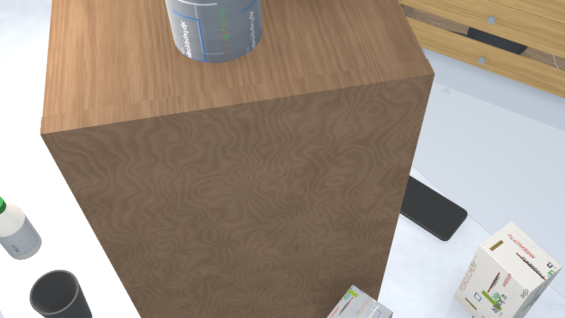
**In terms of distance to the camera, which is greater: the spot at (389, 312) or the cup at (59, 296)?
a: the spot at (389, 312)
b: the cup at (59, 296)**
b

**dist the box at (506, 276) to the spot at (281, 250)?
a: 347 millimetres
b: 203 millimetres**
a

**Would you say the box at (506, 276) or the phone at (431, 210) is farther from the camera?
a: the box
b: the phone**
b

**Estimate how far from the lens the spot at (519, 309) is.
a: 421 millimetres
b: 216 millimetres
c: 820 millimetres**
c

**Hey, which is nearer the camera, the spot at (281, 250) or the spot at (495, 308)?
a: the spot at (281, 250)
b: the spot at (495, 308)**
a

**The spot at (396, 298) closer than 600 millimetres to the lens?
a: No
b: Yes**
a

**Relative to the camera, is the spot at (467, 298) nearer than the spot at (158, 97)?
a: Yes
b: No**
b

